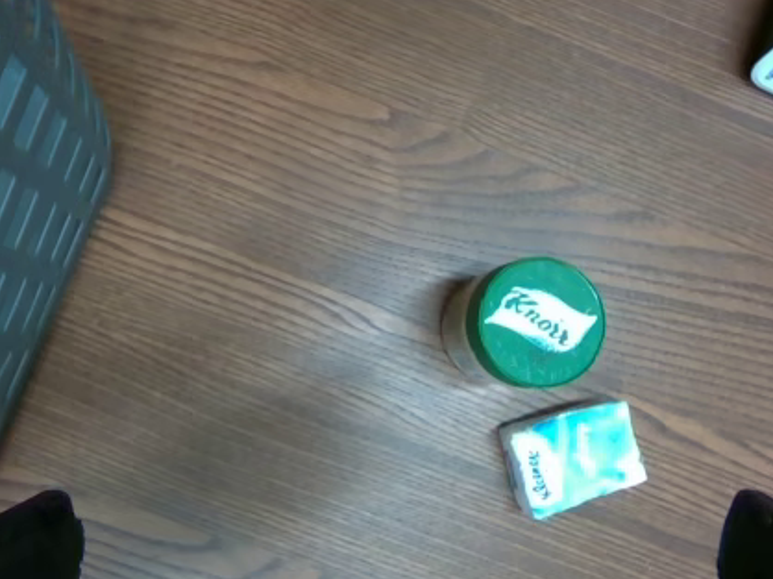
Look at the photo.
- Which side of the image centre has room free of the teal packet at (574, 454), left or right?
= left
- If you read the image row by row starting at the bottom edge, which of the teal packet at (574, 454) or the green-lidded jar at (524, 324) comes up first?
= the teal packet
